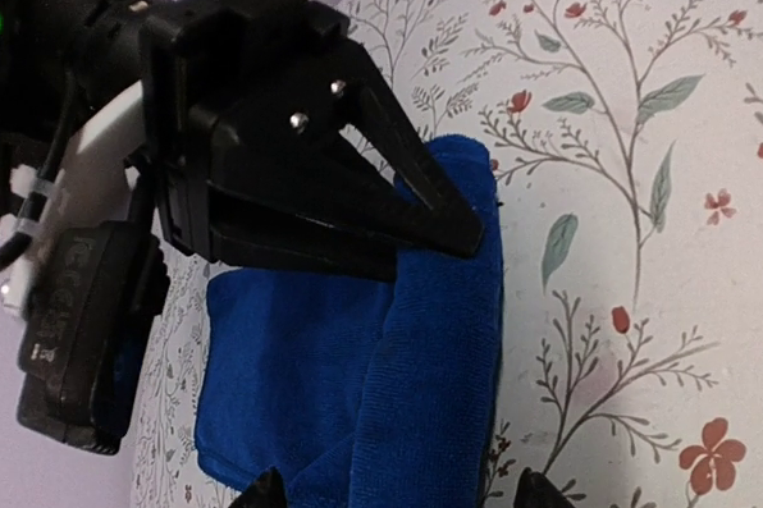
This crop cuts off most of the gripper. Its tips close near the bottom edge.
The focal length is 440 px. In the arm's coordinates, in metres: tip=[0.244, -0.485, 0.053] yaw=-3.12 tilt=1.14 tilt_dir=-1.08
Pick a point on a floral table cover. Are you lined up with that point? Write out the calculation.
Floral table cover: at (638, 104)
Going straight down, the gripper lands at: (433, 493)
Offset right in the image ~ 0.075 m
Offset up in the image ~ 0.115 m
Image right, in the arm's axes = (cos(yaw), sin(yaw)) = (cos(-3.12), sin(-3.12)) = (-1.000, -0.022)
Image up, in the arm's axes = (-sin(yaw), cos(yaw)) = (0.022, -1.000)
Move = offset right * image right + offset up * image up = 0.075 * (-1.000, -0.022) + 0.115 * (0.022, -1.000) = (-0.072, -0.117) m
New position = tip + move = (0.244, -0.485) + (-0.072, -0.117) = (0.172, -0.602) m
Length of the move = sqrt((-0.072)**2 + (-0.117)**2) = 0.137 m
Lined up (within 0.02 m)? 0.137 >= 0.02, so no
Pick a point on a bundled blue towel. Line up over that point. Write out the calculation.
Bundled blue towel: at (307, 370)
Going straight down, the gripper lands at: (433, 493)
Offset right in the image ~ -0.103 m
Offset up in the image ~ 0.059 m
Image right, in the arm's axes = (cos(yaw), sin(yaw)) = (cos(-3.12), sin(-3.12)) = (-1.000, -0.022)
Image up, in the arm's axes = (-sin(yaw), cos(yaw)) = (0.022, -1.000)
Move = offset right * image right + offset up * image up = -0.103 * (-1.000, -0.022) + 0.059 * (0.022, -1.000) = (0.104, -0.057) m
New position = tip + move = (0.244, -0.485) + (0.104, -0.057) = (0.348, -0.542) m
Length of the move = sqrt(0.104**2 + (-0.057)**2) = 0.119 m
Lined up already (within 0.02 m)? 0.119 >= 0.02, so no
